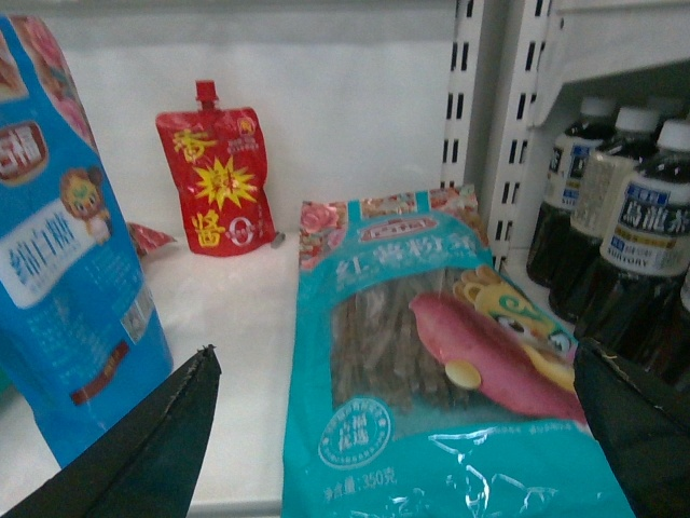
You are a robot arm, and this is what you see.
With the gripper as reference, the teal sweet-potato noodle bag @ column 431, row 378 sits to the right.
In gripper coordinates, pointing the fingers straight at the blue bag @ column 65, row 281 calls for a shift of 16.3 centimetres left and 5.2 centimetres down.
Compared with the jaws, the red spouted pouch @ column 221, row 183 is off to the left.
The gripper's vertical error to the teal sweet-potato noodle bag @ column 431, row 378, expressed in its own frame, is 11.3 centimetres down.
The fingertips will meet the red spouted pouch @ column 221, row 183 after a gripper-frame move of 14.3 centimetres left, 8.0 centimetres down and 35.4 centimetres forward.
